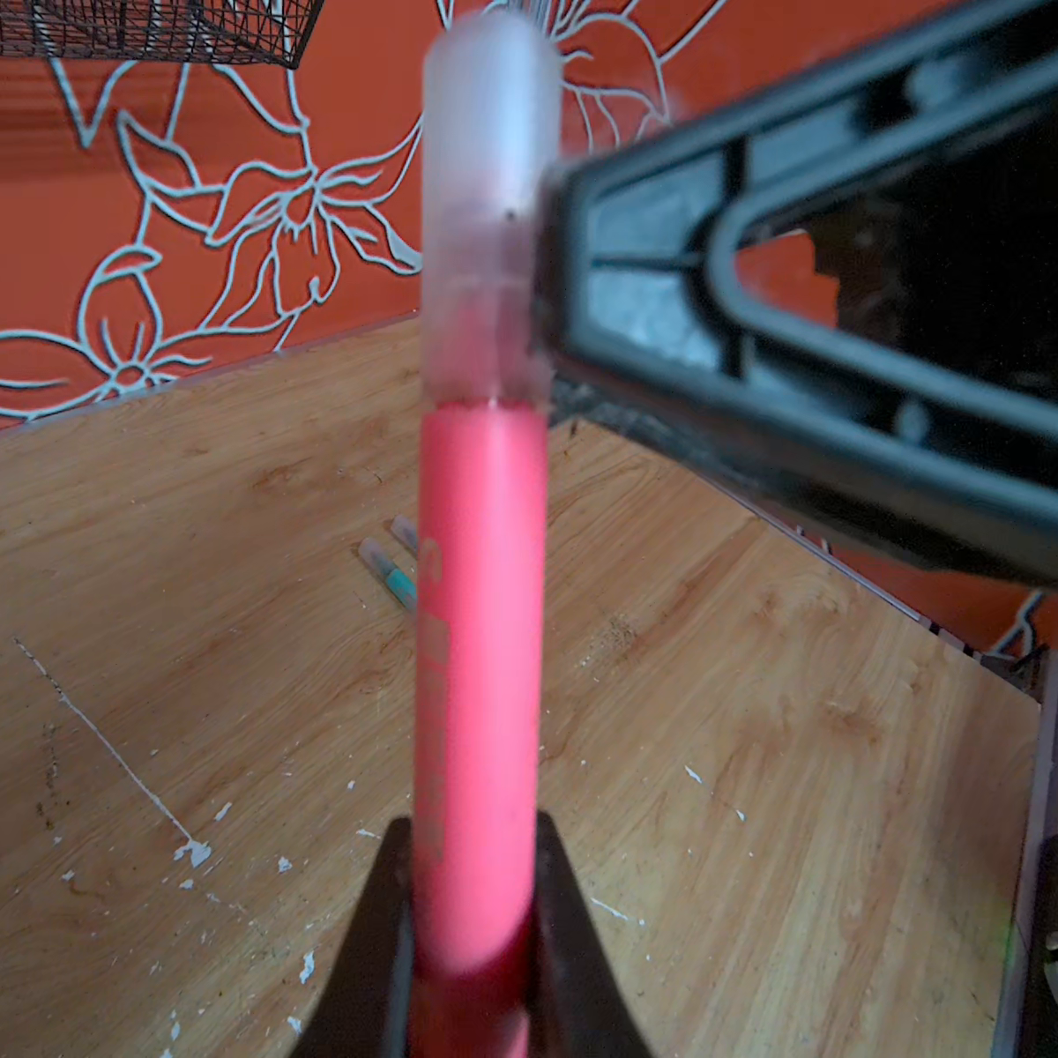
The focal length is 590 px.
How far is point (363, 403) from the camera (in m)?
0.606
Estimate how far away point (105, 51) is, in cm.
32.5
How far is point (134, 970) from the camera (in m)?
0.268
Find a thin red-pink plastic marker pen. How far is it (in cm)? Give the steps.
Position in the image: (494, 68)
Edge pixels: (420, 533), (544, 535)
Size in the image = √((544 - 420)² + (535 - 533)²) = 124 px
Actual size ≈ 1.3 cm
Depth = focal length × actual size / size in the image = 590 × 1.3 / 124 = 6.2 cm
